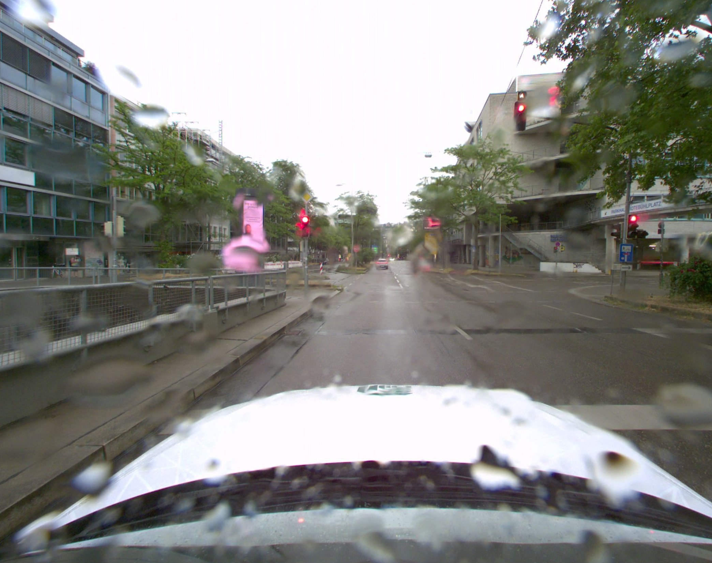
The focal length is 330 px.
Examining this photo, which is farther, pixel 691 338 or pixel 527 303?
pixel 527 303

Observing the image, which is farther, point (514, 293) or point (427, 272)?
point (427, 272)

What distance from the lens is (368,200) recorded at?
49.0 m

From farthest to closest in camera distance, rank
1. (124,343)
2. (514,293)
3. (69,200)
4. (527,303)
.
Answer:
(69,200) > (514,293) > (527,303) > (124,343)

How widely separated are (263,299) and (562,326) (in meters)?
7.36

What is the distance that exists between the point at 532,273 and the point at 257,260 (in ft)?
87.3

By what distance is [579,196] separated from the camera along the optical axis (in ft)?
117

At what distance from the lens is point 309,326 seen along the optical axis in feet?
26.4

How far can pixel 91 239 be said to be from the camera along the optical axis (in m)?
28.7

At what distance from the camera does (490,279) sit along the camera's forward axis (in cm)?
2648

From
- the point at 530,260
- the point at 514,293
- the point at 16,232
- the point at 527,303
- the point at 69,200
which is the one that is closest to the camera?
the point at 527,303

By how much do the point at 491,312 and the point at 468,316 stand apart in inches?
40.1

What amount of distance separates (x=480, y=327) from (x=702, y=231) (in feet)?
129

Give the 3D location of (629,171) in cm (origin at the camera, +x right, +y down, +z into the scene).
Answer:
(1130, -443, 1252)

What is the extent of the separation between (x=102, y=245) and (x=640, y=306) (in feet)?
120

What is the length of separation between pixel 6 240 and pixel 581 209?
170 ft

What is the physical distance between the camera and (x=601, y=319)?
8.08 metres

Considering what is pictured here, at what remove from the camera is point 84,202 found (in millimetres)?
29182

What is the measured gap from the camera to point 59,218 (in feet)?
83.8

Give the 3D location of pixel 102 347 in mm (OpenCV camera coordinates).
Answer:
(-2897, 730, 4105)

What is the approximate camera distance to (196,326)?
5.88 metres

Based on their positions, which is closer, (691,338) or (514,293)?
(691,338)

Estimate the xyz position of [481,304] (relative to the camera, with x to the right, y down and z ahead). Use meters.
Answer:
(4.39, 0.79, 11.21)
